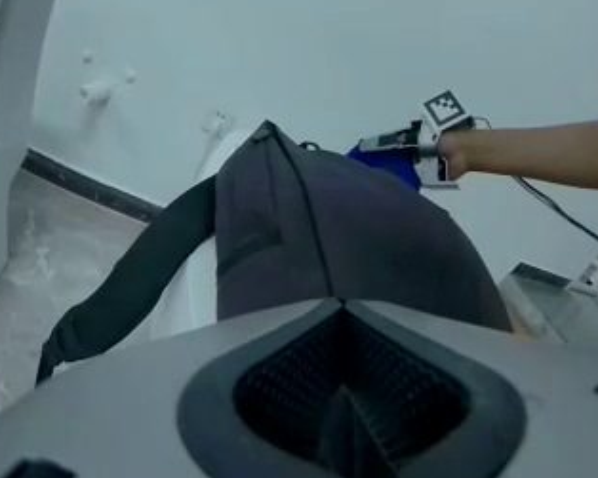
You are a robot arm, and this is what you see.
**Question:** camera to the spot at pixel (347,145) distance pls
Answer in metres.
**Answer:** 0.842

**Question:** The spot at pixel (534,225) or the spot at pixel (345,162): which one is farther away from the camera?
**Answer:** spot at pixel (534,225)

**Question:** Checking: how far is the spot at pixel (595,216) from my camera right now, in metres?
**Answer:** 1.208

**Question:** In terms of distance from the camera, does the spot at pixel (435,151) exceed the spot at pixel (216,80)? (yes/no)
**Answer:** no

**Question:** Where along the depth axis is the spot at pixel (176,159), counting from the camera, in metres?
**Answer:** 0.832

**Question:** Distance between the spot at pixel (595,216) and the spot at pixel (176,159) please
Answer in metres.
**Answer:** 2.158

